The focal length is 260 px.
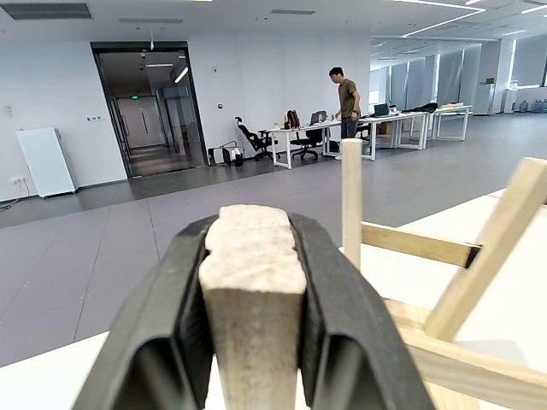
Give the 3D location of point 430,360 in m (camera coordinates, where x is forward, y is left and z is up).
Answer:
(0.218, -0.134, -0.122)

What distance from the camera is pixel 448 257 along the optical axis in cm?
24.4

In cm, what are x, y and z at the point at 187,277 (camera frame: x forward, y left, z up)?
(6.1, 1.9, -1.5)

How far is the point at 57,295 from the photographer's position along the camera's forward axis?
1487 millimetres

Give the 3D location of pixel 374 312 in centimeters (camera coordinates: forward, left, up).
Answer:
(5.7, -2.3, -2.1)

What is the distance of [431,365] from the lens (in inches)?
8.63

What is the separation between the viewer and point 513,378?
0.196 meters

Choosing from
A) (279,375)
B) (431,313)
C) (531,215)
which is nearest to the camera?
(279,375)

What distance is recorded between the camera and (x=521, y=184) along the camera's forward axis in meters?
0.195

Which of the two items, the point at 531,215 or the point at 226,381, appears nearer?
the point at 226,381

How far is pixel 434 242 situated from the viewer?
0.816ft

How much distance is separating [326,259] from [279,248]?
0.012 m

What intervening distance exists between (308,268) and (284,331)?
0.016 m

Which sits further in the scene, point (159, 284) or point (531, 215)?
point (531, 215)

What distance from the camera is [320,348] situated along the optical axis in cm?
5.5

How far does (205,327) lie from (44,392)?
15.33 inches

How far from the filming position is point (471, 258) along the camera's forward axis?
0.231 meters

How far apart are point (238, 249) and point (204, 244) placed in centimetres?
1.1

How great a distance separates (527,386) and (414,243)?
13.3 cm

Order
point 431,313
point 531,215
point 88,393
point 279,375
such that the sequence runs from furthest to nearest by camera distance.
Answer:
1. point 431,313
2. point 531,215
3. point 279,375
4. point 88,393

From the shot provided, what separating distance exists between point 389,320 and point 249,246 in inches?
1.45

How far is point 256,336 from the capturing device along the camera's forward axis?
6.3 cm

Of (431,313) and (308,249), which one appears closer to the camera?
(308,249)
